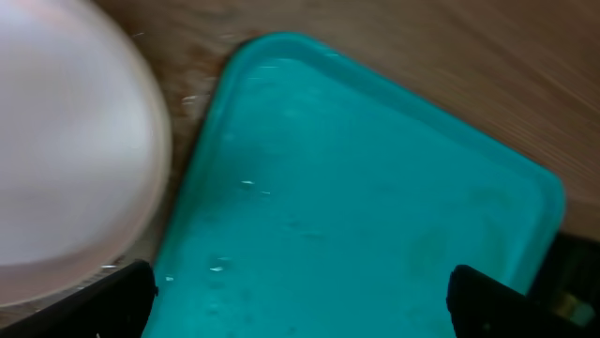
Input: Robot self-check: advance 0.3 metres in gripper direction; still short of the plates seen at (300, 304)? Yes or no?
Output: No.
